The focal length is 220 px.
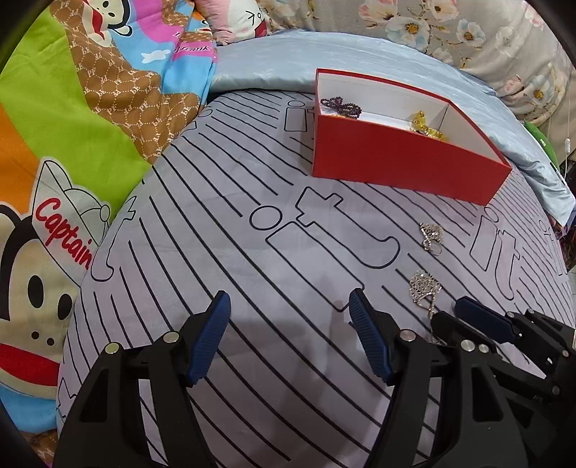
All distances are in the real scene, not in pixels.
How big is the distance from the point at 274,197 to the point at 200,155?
0.109 meters

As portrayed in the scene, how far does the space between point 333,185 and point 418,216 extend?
0.087 meters

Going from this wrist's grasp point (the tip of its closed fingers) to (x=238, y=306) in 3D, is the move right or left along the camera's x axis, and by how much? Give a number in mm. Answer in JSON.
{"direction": "left", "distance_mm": 32}

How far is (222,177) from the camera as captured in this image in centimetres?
20.2

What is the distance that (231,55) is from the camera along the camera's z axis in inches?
16.16

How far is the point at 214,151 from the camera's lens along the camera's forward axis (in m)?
0.226

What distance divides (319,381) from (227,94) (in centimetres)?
42.8

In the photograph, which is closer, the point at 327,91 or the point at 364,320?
the point at 364,320

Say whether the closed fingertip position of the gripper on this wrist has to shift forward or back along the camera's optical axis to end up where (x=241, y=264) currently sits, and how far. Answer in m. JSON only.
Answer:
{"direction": "forward", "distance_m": 0.023}

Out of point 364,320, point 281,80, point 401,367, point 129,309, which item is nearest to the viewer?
point 401,367

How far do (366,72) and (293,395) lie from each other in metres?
0.518

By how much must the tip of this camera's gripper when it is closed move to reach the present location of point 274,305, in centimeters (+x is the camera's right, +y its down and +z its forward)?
(-0.9, 1.2, 0.8)

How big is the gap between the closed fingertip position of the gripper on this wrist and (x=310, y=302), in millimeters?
20

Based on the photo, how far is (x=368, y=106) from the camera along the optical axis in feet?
0.941

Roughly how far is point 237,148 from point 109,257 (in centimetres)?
17.6

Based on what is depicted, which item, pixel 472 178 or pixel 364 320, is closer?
pixel 364 320

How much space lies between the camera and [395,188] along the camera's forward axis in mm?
199

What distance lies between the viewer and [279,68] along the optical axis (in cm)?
32.4

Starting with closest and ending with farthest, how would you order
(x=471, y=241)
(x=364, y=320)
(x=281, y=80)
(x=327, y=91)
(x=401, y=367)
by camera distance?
(x=401, y=367) → (x=364, y=320) → (x=471, y=241) → (x=327, y=91) → (x=281, y=80)

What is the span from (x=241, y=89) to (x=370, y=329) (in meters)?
0.420

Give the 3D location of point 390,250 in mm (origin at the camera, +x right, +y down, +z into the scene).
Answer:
(80, 13, 161)

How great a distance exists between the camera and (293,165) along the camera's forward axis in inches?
8.45

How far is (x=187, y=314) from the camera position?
0.433 ft

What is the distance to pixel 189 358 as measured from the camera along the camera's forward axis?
6.4cm

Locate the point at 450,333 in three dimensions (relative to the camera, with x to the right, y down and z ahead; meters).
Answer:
(0.103, 0.063, 0.101)

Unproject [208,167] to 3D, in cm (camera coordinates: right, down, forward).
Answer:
(-8.2, -6.8, 21.1)

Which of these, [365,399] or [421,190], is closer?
[365,399]
